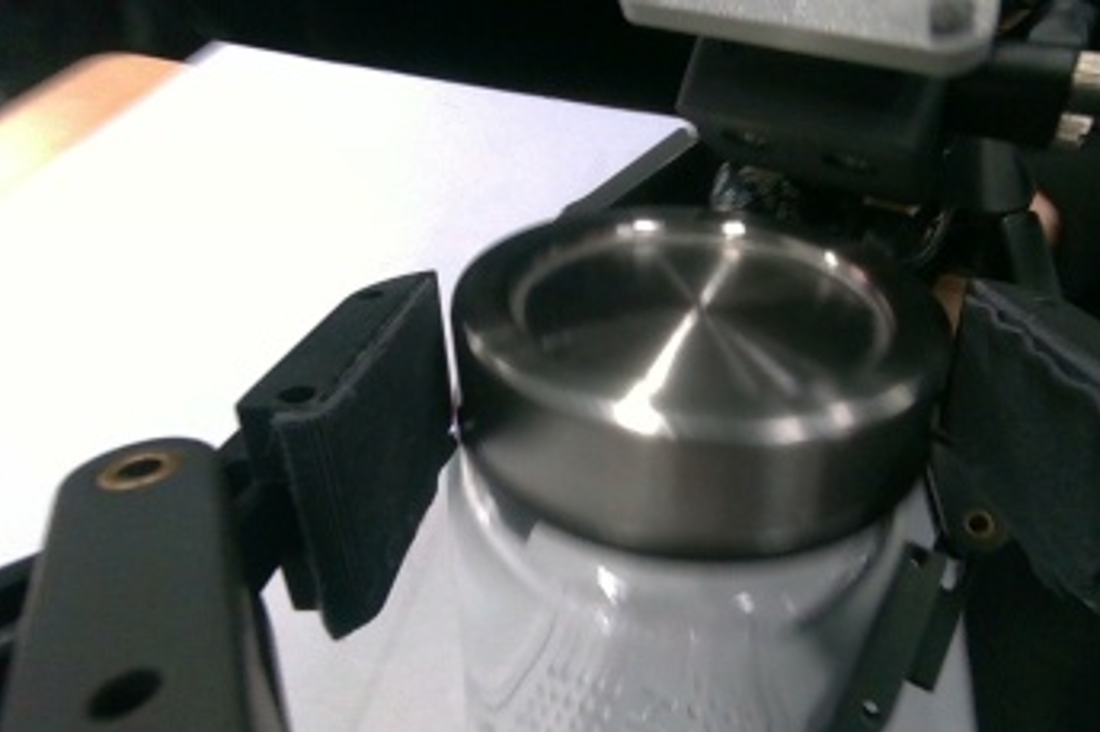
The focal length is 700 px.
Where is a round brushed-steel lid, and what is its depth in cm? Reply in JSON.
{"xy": [698, 369], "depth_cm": 8.9}
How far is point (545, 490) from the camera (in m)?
0.09
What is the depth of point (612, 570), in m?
0.09
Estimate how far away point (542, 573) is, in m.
0.10
